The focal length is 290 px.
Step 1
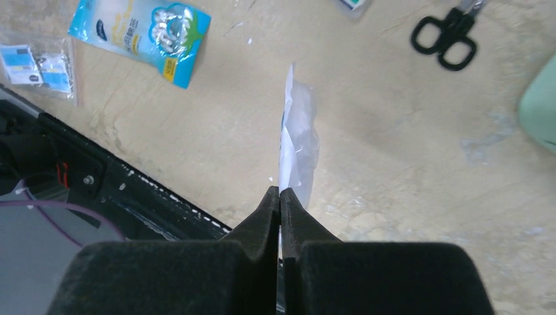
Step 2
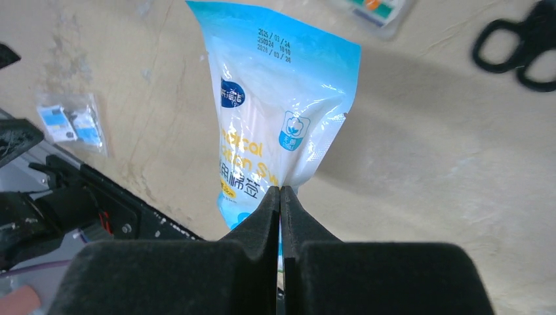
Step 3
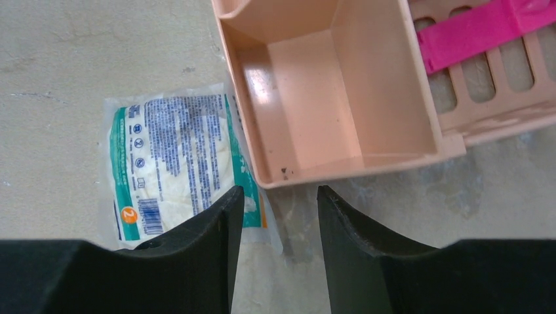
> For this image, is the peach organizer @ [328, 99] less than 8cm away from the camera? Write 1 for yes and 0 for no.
0
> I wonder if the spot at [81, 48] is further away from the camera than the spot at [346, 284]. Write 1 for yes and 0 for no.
1
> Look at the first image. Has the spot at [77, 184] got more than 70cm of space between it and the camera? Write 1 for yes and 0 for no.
0
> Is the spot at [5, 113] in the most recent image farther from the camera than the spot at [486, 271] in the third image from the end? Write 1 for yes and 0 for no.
0
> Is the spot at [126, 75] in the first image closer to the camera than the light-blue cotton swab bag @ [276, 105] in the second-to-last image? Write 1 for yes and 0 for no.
0
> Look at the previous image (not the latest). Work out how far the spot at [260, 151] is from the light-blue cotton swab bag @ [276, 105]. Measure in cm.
2.8cm.
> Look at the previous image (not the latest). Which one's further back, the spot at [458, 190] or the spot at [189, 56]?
The spot at [189, 56].
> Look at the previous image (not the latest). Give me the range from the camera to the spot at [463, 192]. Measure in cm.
23.4cm.
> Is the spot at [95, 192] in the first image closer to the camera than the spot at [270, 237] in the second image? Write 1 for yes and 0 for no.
0
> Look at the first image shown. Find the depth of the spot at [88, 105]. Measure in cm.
39.9cm.
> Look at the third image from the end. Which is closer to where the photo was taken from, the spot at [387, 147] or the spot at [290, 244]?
The spot at [290, 244].
